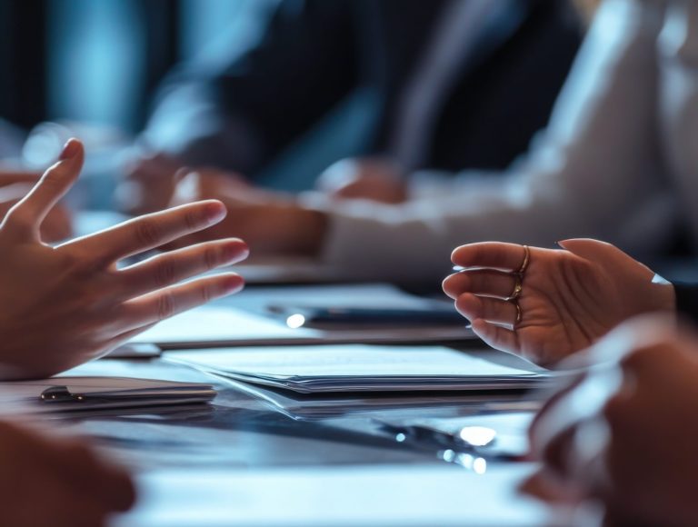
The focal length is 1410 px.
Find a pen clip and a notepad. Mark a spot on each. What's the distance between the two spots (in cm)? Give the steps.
Pen clip: pixel (60, 395), depth ~ 99.5 cm
Notepad: pixel (361, 369), depth ~ 106.6 cm
Gap across the image ~ 21.3 cm
Depth gap = 106.6 - 99.5 = 7.1 cm
Straight-line distance = sqrt(gap across the image**2 + depth gap**2) = sqrt(21.3**2 + 7.1**2) = 22.5 cm
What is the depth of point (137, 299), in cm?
110.1
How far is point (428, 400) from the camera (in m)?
1.008
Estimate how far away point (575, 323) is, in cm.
109.5
